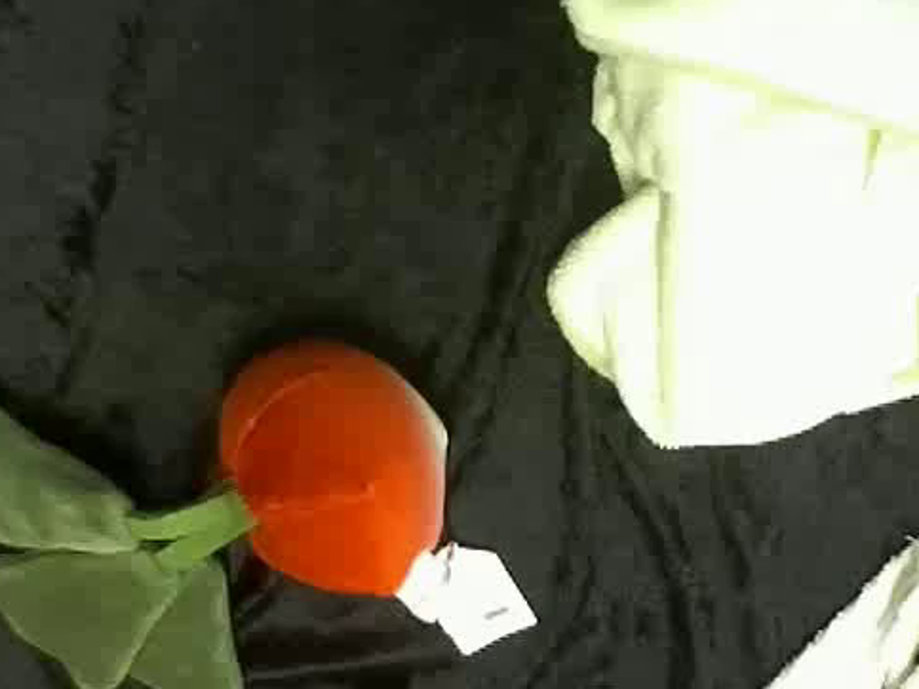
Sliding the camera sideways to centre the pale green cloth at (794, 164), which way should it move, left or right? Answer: right
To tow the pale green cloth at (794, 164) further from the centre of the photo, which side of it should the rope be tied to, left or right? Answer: right
